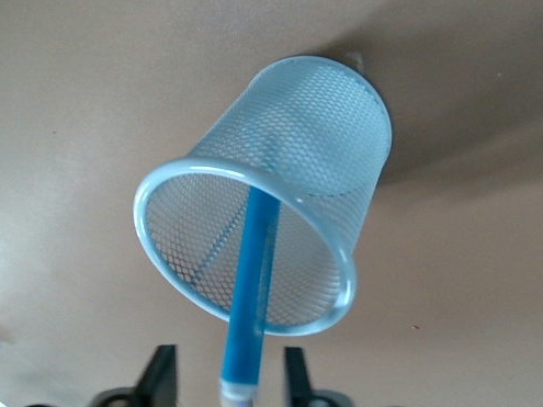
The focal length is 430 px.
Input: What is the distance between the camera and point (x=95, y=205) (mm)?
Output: 353 millimetres
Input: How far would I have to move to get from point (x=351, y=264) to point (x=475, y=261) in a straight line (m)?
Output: 0.135 metres
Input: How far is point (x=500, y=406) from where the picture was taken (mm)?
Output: 315 millimetres
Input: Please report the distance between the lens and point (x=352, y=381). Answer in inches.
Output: 14.8 inches
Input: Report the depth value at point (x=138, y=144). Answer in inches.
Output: 11.2 inches
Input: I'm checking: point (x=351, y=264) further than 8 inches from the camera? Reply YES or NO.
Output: NO
